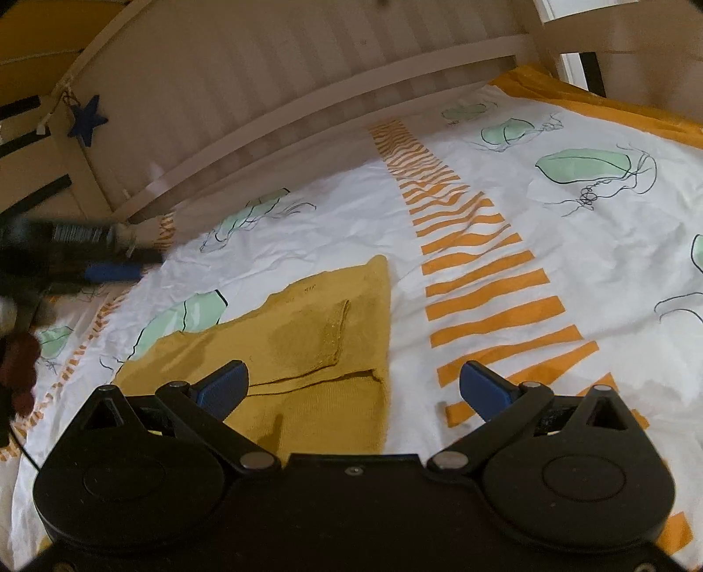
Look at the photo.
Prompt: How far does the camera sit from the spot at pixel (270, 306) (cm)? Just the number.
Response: 33.6

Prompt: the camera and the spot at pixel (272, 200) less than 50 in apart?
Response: yes

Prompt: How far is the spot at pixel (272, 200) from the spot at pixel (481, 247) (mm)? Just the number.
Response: 595

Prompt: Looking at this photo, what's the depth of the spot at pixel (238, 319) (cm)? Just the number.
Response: 34.7

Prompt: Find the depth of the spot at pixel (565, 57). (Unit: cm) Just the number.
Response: 60.2

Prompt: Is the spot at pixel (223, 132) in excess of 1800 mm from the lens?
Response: no

